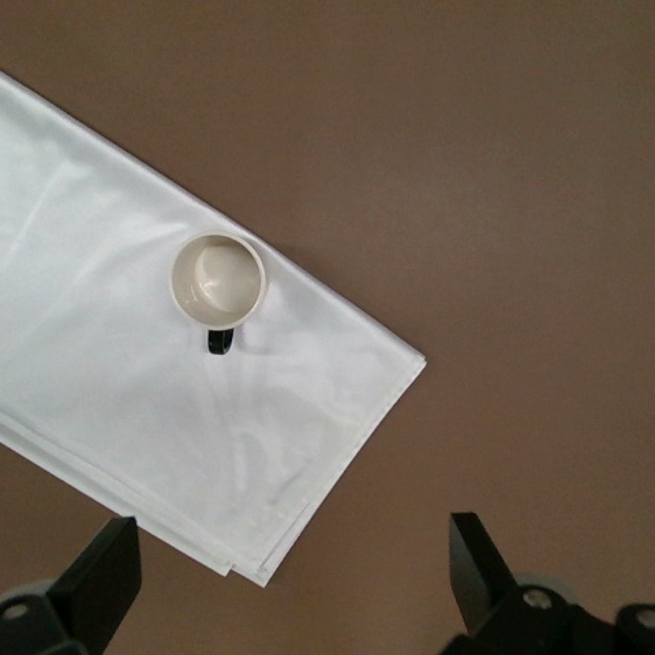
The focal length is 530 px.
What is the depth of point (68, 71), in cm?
56.4
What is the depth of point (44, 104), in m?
0.57
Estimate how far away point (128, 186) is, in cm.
57.6
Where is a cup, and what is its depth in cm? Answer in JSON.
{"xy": [220, 279], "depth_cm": 59.0}
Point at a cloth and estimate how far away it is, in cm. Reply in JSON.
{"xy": [37, 324], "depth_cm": 59.5}
